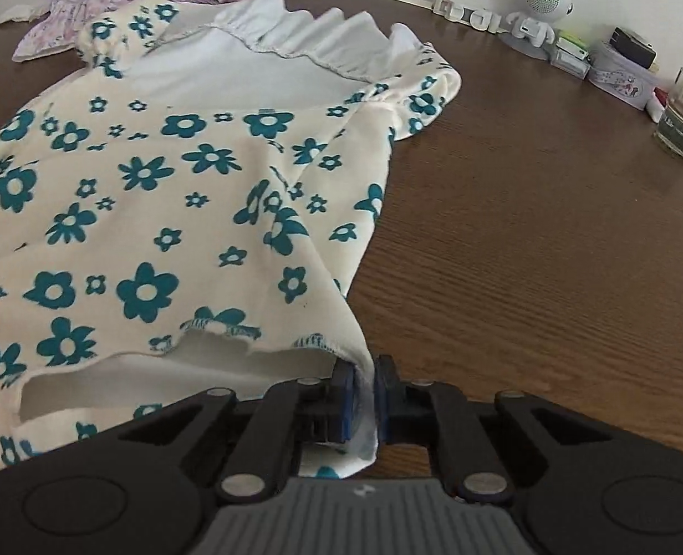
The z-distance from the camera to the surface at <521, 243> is 238 mm.
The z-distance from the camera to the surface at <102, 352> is 139 mm.
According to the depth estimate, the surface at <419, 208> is 241 mm from the camera.
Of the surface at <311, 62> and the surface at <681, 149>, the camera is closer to the surface at <311, 62>.
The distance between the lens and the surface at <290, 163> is 208 mm.
